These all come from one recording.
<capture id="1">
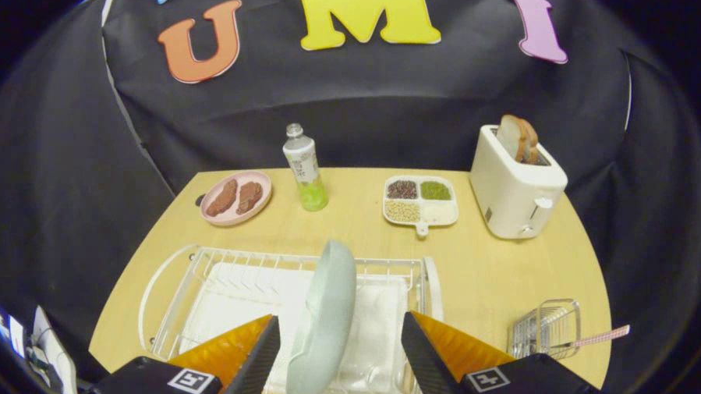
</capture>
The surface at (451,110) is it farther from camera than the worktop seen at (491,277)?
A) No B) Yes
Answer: B
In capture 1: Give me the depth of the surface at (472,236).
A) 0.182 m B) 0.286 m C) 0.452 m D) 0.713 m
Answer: C
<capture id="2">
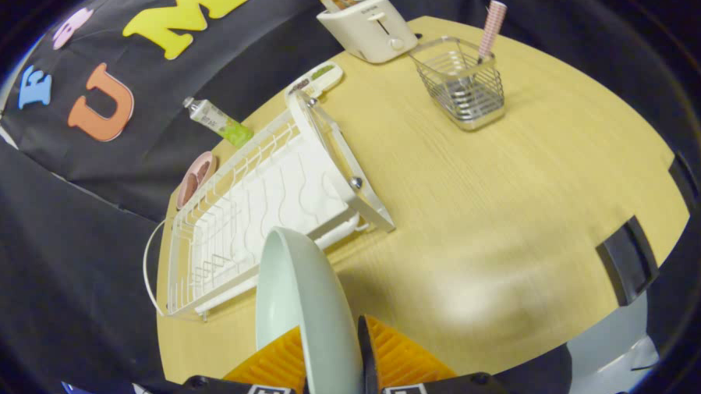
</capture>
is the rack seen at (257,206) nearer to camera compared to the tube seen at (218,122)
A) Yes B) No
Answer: A
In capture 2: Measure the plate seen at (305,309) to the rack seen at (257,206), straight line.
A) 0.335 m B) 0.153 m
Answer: A
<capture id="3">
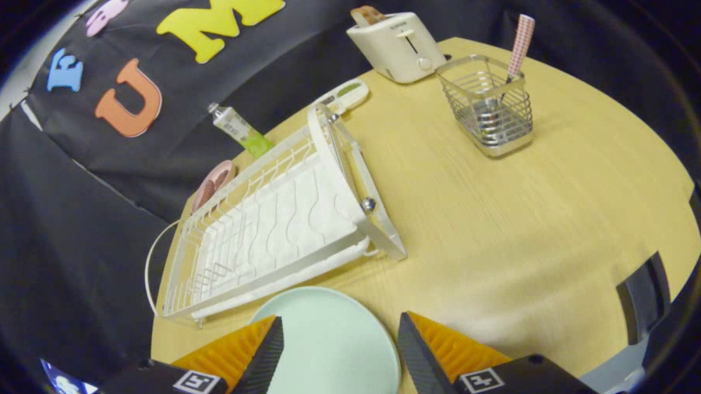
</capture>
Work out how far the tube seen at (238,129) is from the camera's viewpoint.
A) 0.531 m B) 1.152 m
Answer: A
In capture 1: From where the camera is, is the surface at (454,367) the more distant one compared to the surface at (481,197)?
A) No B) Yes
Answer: A
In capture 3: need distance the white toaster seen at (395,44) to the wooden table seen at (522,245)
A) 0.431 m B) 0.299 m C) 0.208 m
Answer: A
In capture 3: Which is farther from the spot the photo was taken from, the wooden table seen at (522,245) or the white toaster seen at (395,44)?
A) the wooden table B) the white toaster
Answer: B
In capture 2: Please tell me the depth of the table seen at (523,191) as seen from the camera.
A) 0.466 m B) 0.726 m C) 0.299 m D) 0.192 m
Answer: D
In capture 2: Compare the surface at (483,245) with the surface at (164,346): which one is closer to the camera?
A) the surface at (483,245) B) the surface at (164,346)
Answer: A
